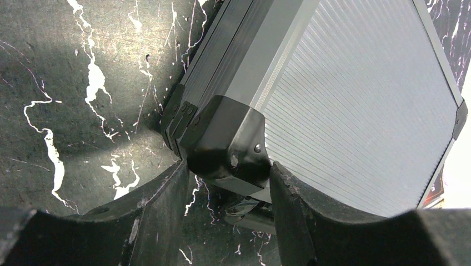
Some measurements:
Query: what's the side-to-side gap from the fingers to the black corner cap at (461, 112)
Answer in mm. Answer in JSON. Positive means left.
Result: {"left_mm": -288}
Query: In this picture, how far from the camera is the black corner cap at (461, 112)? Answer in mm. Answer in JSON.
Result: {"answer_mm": 293}
